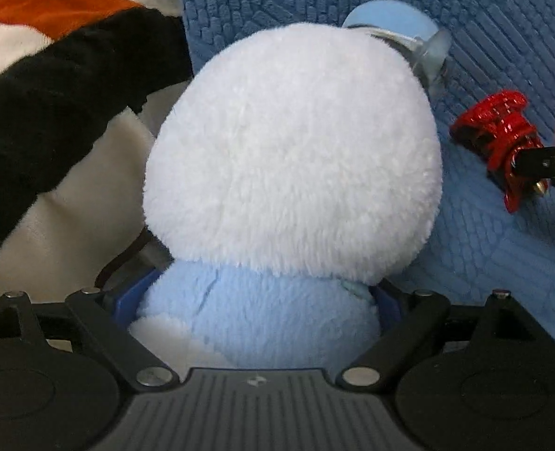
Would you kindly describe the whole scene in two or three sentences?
A fluffy, rounded white and light blue object that looks like a plush toy fills the middle of the view, with black gripper parts along the bottom edge. Behind it is blue quilted fabric with something glossy and red lying on the right. On the left is soft material in orange, black and cream.
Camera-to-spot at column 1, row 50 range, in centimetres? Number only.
16.2
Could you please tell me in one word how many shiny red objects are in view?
One
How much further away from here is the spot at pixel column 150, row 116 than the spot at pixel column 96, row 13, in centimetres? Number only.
8.5
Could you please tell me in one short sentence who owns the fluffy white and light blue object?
I can't tell who owns it from the photo.
